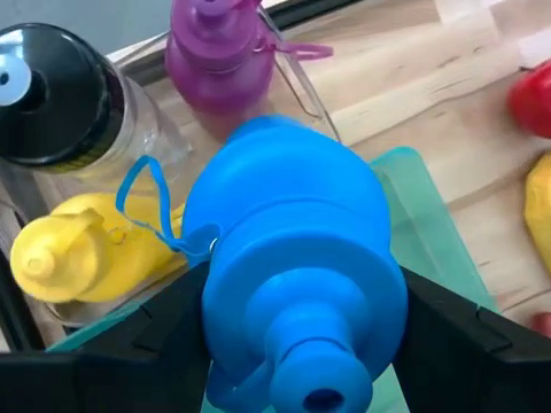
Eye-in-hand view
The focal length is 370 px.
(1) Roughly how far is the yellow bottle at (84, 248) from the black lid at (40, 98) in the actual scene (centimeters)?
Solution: 8 centimetres
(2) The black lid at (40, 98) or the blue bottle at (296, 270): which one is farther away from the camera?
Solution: the black lid
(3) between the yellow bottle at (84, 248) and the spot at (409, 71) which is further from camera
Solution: the spot at (409, 71)
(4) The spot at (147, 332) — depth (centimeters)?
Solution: 6 centimetres
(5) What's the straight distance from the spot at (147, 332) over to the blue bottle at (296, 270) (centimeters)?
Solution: 3 centimetres
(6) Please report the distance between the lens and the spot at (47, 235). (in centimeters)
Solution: 19 centimetres
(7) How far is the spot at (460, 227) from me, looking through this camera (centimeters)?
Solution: 40 centimetres
